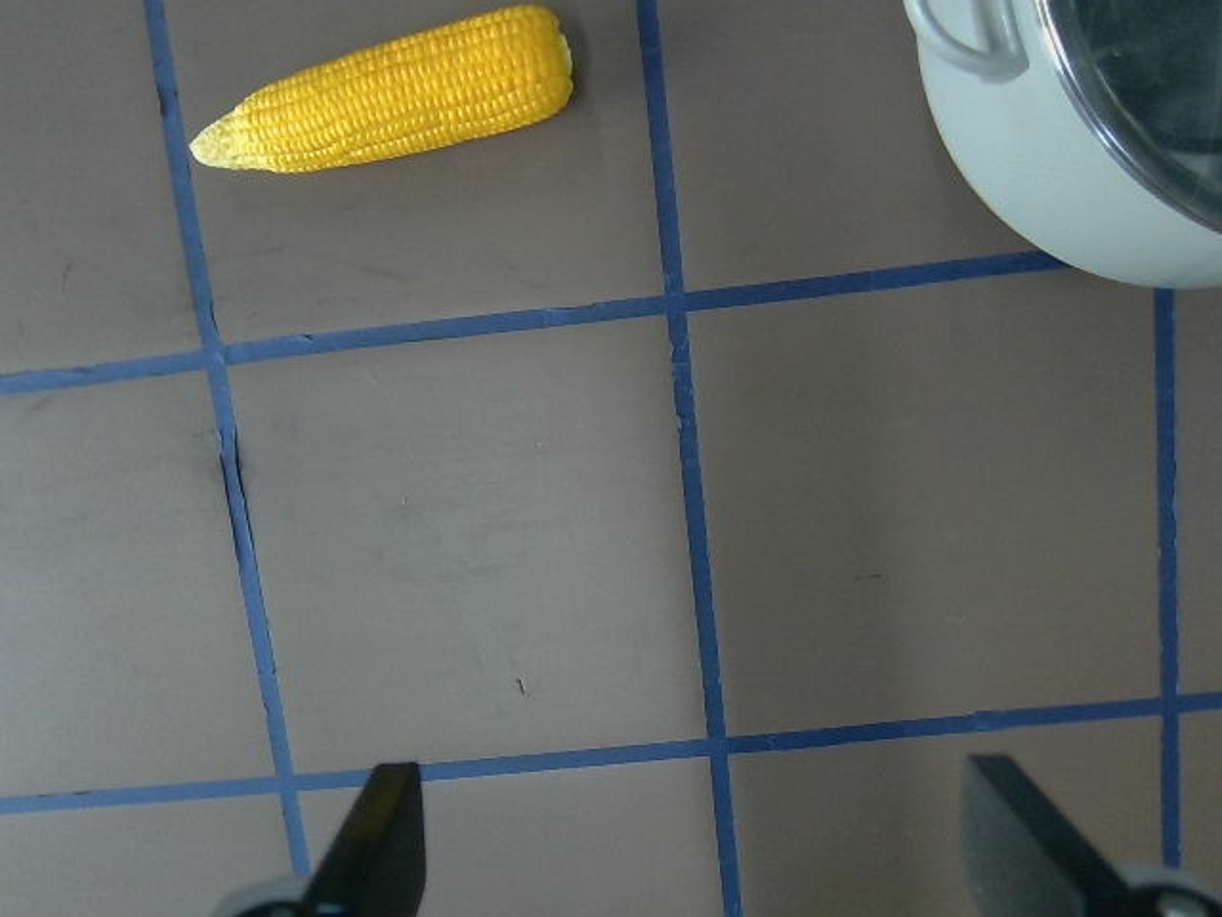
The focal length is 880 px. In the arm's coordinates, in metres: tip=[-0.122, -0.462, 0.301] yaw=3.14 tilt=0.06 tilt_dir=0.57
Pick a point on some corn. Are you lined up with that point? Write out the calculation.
Corn: pixel (392, 98)
Where the gripper would land: (667, 493)
Offset right in the picture: about -0.122 m
Offset up in the picture: about 0.187 m
Picture right, in the arm's axes = (cos(yaw), sin(yaw)) = (cos(3.14), sin(3.14)) = (-1.000, 0.002)
Picture up, in the arm's axes = (-sin(yaw), cos(yaw)) = (-0.002, -1.000)
Move = offset right * picture right + offset up * picture up = -0.122 * (-1.000, 0.002) + 0.187 * (-0.002, -1.000) = (0.122, -0.187) m
Goal = tip + move = (-0.122, -0.462) + (0.122, -0.187) = (0.000, -0.649) m
Distance to move = sqrt(0.122^2 + (-0.187)^2) = 0.223 m
Lined up (within 0.02 m)? 0.223 >= 0.02, so no
